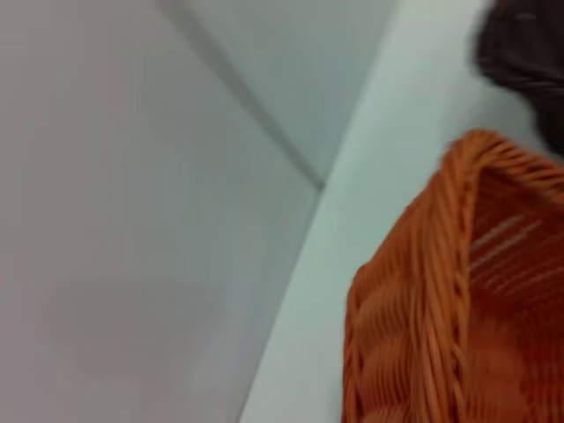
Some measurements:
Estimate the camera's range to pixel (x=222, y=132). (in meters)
0.353 m.
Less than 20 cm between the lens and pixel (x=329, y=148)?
Nope.
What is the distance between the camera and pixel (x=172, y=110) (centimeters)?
31.5 cm.
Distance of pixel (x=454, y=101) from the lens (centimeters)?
42.9 cm.
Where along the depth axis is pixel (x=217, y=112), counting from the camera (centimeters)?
34.5 cm.
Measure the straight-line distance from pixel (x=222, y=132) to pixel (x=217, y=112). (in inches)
0.6 in.
